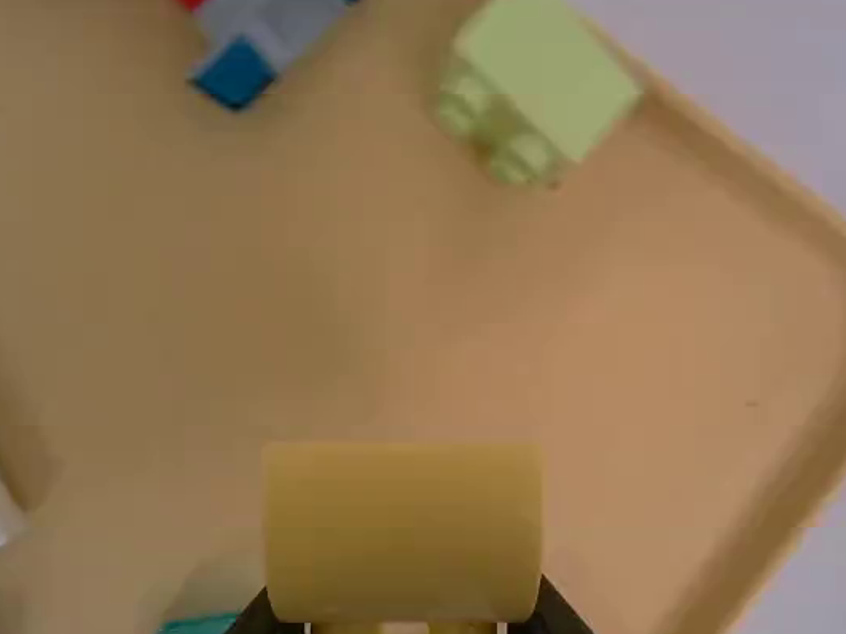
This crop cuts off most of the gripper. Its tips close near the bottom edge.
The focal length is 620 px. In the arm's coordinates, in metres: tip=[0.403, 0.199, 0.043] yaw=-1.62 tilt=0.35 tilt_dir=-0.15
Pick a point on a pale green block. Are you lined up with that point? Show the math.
Pale green block: pixel (542, 83)
Where the gripper would land: (405, 606)
Offset right in the picture ≈ 0.027 m
Offset up in the picture ≈ 0.087 m
Picture right, in the arm's axes = (cos(yaw), sin(yaw)) = (cos(-1.62), sin(-1.62)) = (-0.049, -0.999)
Picture up, in the arm's axes = (-sin(yaw), cos(yaw)) = (0.999, -0.049)
Move = offset right × picture right + offset up × picture up = 0.027 × (-0.049, -0.999) + 0.087 × (0.999, -0.049) = (0.086, -0.031) m
Goal = tip + move = (0.403, 0.199) + (0.086, -0.031) = (0.489, 0.168) m
Length of the move = √(0.086² + (-0.031)²) = 0.091 m
Lined up (within 0.02 m)? 0.091 ≥ 0.02, so no
